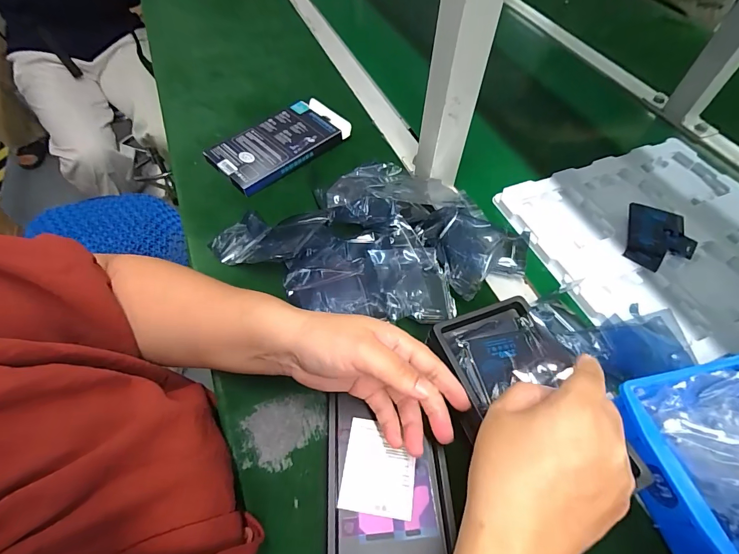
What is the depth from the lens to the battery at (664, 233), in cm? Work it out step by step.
Edge pixels: (626, 243), (697, 243)
True size across the line of sight ≈ 8.3 cm
Size in pixels = 697 - 626 = 71 px
Focal length ≈ 370 px
Depth = focal length · true size / size in pixels = 370 · 8.3 / 71 = 43.3 cm
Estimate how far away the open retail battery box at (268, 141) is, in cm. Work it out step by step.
Edge pixels: (223, 174), (338, 114)
True size across the line of sight ≈ 18.0 cm
Size in pixels = √((338 - 223)² + (174 - 114)²) = 130 px
Depth = focal length · true size / size in pixels = 370 · 18.0 / 130 = 51.2 cm
